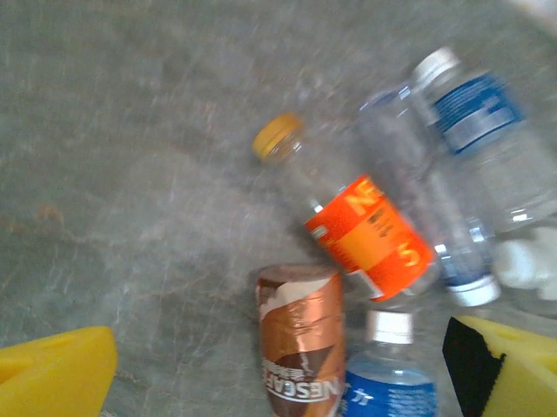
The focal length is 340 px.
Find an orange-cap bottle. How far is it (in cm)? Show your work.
Pixel: (345, 212)
Edge pixels: (269, 123), (417, 294)
Apparent size = sqrt((417 - 269)**2 + (294 - 123)**2) = 226 px
Real size ~ 15.6 cm
Depth = focal length * real size / apparent size = 340 * 15.6 / 226 = 23.5 cm
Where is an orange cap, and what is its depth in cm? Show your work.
Pixel: (285, 123)
Edge pixels: (254, 152), (295, 115)
Apparent size = sqrt((295 - 254)**2 + (152 - 115)**2) = 55 px
Real size ~ 4.1 cm
Depth = focal length * real size / apparent size = 340 * 4.1 / 55 = 25.3 cm
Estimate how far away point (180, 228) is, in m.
0.263
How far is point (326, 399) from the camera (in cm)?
20.8
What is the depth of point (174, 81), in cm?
28.0
